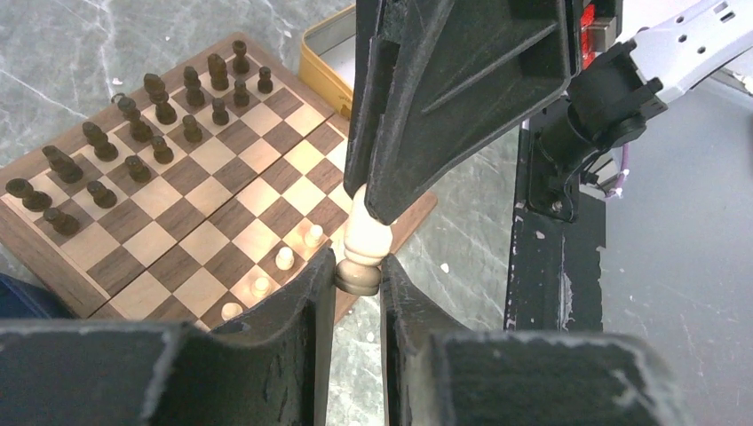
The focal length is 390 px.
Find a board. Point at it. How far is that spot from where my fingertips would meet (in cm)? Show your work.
Where the fingertips would meet: at (359, 260), depth ~ 14.9 cm
Board: at (161, 259), depth ~ 31.1 cm
Forward = object depth - fingertip depth = 31.1 - 14.9 = 16.2 cm
Right of the fingertips ~ -16.9 cm
Down from the fingertips ~ 1.9 cm
Straight-line distance = sqrt(forward**2 + right**2 + down**2) = sqrt(16.2**2 + (-16.9)**2 + 1.9**2) = 23.5 cm
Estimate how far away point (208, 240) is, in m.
0.33
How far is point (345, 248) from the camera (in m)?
0.13
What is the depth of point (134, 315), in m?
0.29
